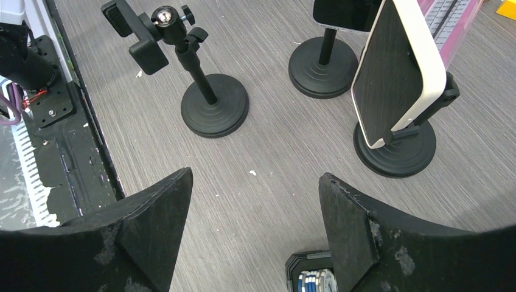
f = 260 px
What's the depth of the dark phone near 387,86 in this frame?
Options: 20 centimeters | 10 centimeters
20 centimeters
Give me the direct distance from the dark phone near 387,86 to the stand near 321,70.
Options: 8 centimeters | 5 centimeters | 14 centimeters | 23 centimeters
23 centimeters
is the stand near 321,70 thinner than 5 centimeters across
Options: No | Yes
No
